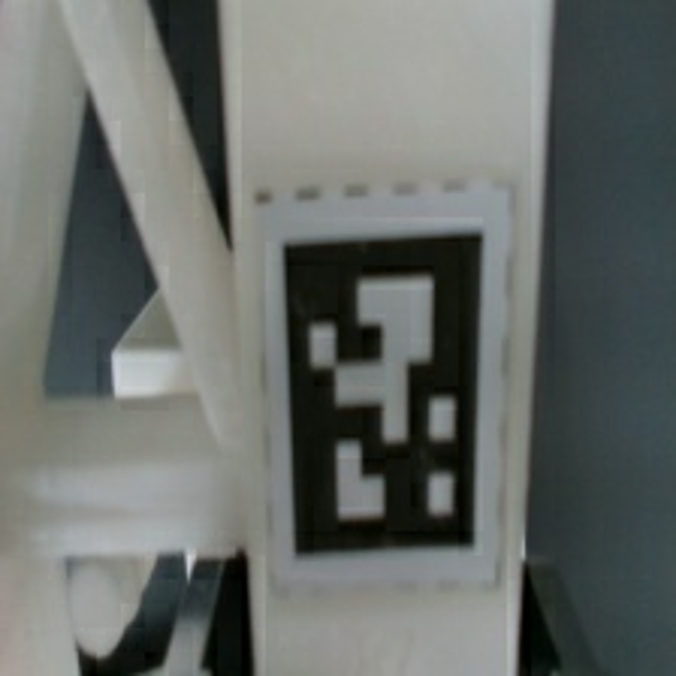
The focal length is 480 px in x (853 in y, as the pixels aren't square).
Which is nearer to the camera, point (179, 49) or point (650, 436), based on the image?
point (179, 49)

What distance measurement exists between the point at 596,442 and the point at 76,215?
0.233 m

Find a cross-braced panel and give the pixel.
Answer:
[158,173]

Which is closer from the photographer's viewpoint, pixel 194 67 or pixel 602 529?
pixel 194 67

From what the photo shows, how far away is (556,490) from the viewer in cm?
22.0

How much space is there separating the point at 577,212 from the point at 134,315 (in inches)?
7.46

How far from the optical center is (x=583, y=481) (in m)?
0.220

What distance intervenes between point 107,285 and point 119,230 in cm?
1.5

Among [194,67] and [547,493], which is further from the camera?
[547,493]

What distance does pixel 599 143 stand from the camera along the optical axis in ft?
0.635

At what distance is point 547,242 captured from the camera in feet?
0.659

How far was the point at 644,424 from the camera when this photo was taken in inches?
8.46

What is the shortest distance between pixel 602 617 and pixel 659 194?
11.6 centimetres

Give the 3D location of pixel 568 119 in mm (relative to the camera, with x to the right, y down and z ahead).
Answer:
(91, -48, 192)

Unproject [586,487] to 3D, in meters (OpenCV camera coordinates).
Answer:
(0.112, 0.040, 0.220)

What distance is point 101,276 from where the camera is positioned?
8.03 inches

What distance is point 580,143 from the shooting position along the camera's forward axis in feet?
0.635

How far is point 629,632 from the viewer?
0.769ft
